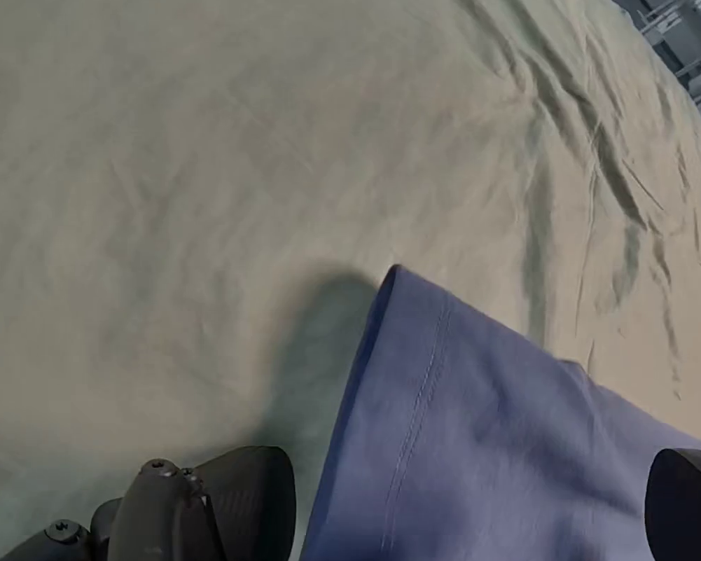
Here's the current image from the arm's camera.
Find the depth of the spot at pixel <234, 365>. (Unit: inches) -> 4.4
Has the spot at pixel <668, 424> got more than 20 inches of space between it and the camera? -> Nope.
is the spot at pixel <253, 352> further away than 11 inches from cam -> Nope.
